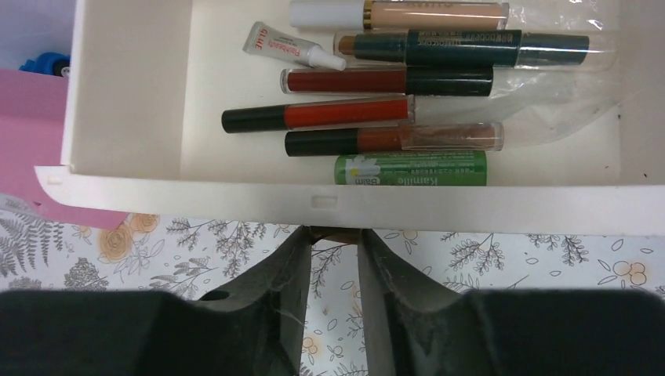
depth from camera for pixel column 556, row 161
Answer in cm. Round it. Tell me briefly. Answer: The range from the camera to pixel column 556, row 161 is 14 cm.
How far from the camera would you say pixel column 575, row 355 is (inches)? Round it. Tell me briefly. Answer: Pixel column 575, row 355 has a depth from the camera of 1 in.
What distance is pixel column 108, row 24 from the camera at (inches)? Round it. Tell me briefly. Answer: The range from the camera to pixel column 108, row 24 is 6 in.
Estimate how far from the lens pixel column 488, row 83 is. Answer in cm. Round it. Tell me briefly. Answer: From the viewpoint of this photo, pixel column 488, row 83 is 15 cm away.
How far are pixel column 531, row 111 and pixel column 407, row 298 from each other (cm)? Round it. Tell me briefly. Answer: distance from pixel column 531, row 111 to pixel column 407, row 298 is roughly 12 cm
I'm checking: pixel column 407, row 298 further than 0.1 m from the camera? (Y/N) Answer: N
